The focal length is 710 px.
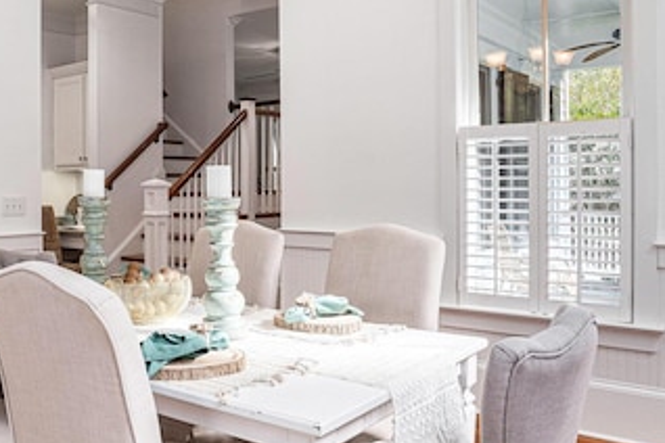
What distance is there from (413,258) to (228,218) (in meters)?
0.87

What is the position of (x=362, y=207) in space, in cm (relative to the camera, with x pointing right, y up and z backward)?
(15, 8, -411)

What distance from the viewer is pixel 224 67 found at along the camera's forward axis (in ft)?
23.6

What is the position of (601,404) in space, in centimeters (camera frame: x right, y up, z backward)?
(119, -82, -357)

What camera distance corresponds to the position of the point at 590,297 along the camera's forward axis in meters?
3.59

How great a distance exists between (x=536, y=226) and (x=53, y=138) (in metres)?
4.99

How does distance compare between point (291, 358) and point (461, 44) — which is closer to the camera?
point (291, 358)

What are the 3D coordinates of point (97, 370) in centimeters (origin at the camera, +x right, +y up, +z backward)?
(-44, -28, -130)

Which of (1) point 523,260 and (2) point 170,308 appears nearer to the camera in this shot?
(2) point 170,308

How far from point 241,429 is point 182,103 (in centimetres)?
626

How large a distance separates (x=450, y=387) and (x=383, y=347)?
0.23 m

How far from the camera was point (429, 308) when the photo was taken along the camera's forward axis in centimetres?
271

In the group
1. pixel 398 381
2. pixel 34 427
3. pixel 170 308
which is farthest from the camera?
pixel 170 308

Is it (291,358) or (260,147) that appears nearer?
(291,358)

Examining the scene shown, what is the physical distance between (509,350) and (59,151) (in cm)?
615

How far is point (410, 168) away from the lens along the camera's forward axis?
13.0ft

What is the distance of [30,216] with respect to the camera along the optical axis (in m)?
4.22

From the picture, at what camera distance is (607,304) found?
3.54m

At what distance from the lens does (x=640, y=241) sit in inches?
135

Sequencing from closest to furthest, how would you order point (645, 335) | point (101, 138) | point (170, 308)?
point (170, 308) → point (645, 335) → point (101, 138)

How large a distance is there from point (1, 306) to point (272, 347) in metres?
0.87

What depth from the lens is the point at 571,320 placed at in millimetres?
1679

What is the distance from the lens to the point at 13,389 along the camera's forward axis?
1481mm
